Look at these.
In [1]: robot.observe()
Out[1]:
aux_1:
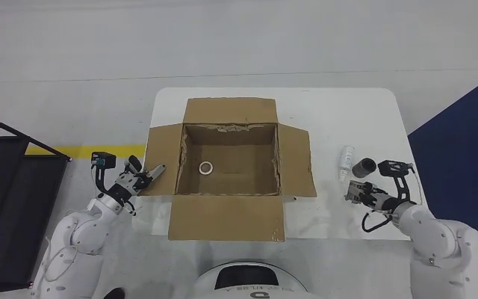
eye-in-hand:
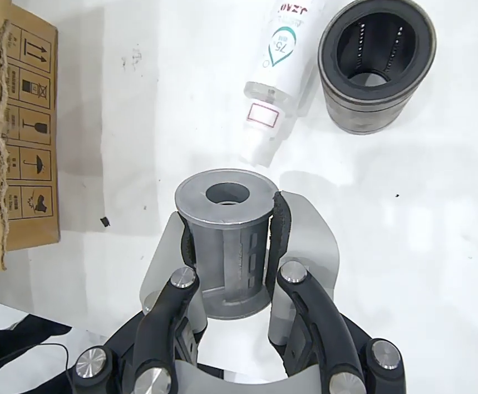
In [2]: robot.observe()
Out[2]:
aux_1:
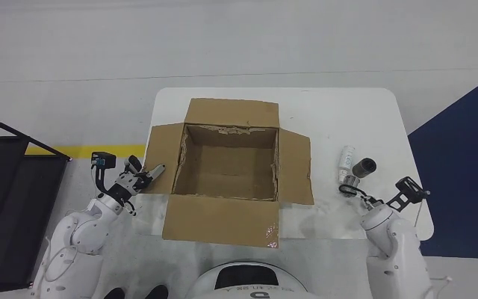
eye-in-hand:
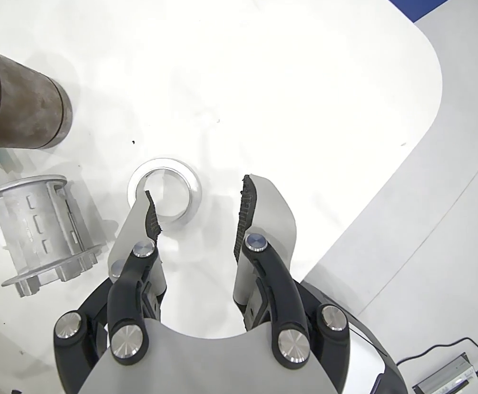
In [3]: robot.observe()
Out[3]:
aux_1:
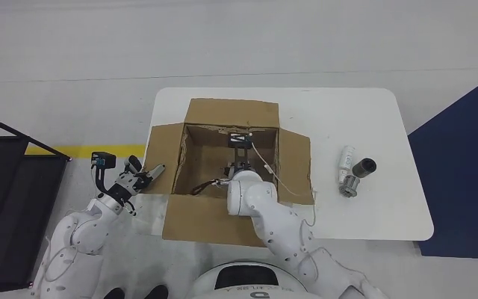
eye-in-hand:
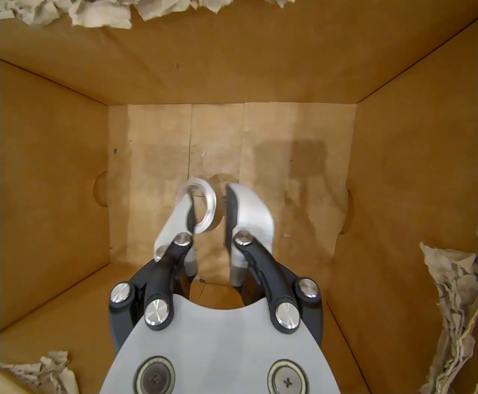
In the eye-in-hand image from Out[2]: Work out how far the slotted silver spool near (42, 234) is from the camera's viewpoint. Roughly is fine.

The depth is 12 centimeters.

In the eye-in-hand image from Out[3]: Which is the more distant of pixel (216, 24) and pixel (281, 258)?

I'd go with pixel (281, 258).

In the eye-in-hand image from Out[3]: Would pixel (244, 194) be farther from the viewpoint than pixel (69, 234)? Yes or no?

No.

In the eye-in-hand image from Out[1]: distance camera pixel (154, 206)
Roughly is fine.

It's about 25 centimeters away.

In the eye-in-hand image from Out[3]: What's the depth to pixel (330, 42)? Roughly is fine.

About 9 centimeters.

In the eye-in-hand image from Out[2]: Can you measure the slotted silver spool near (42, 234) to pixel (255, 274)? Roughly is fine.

My estimate is 12 centimeters.

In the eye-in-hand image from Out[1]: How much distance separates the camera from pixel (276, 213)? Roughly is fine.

The camera is 11 centimeters from pixel (276, 213).

